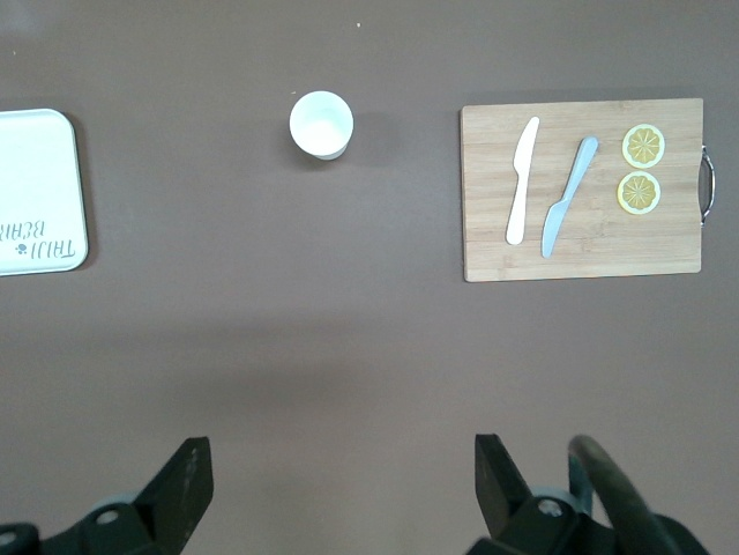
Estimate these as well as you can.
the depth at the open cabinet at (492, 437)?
I can't tell, because I don't see any open cabinet.
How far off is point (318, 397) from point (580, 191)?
46.5 centimeters
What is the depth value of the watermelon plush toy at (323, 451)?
I'd need a view that shows the watermelon plush toy, and this one doesn't.
